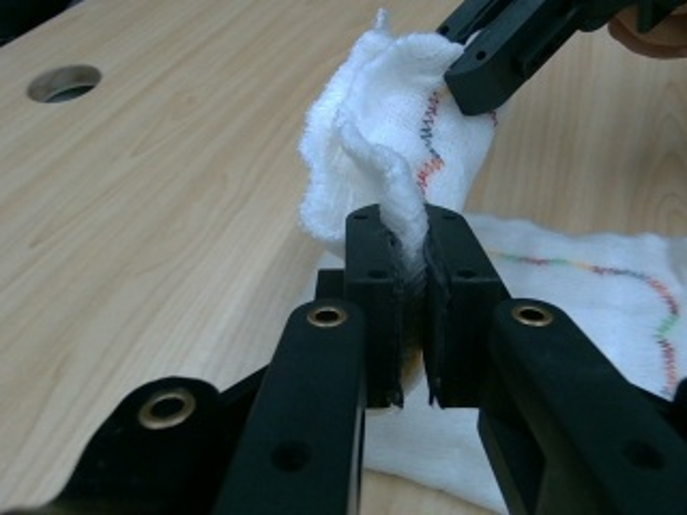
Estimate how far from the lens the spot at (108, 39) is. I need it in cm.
Somewhere near 38.0 cm.

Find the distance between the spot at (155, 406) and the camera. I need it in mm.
It's 62 mm away.

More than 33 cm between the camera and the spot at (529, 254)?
No.

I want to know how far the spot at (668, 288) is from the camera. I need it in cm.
The depth is 20.1 cm.

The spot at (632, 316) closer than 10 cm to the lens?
No.

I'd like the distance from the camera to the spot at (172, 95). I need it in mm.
Its depth is about 326 mm.

